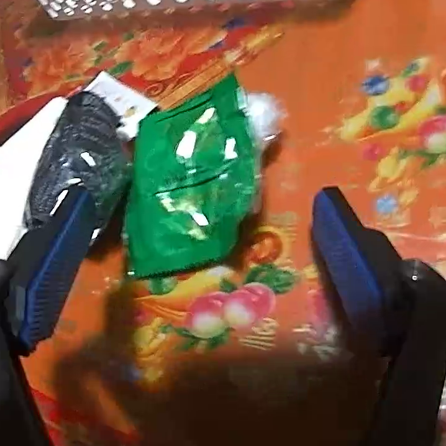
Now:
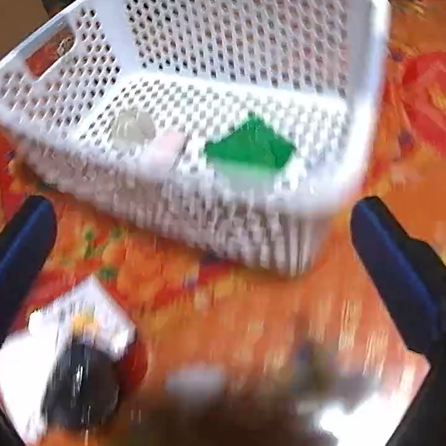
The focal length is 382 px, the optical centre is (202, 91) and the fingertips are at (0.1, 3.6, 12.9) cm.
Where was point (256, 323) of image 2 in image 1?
[305, 55]
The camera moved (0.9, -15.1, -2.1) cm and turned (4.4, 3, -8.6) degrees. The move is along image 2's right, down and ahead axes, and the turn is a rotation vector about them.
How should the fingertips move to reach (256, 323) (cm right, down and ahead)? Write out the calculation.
Same point in image 1: (305, 55)
Lens distortion: too large to triangulate
Estimated depth ~ 22.2 cm
Right of the camera ~ 3.6 cm
Down from the camera ~ 15.7 cm
From the fingertips = (right, down, depth) - fingertips = (3.6, 15.7, 22.2) - (0.1, 3.6, 12.9) = (3.5, 12.1, 9.3) cm
Between the fingers? no
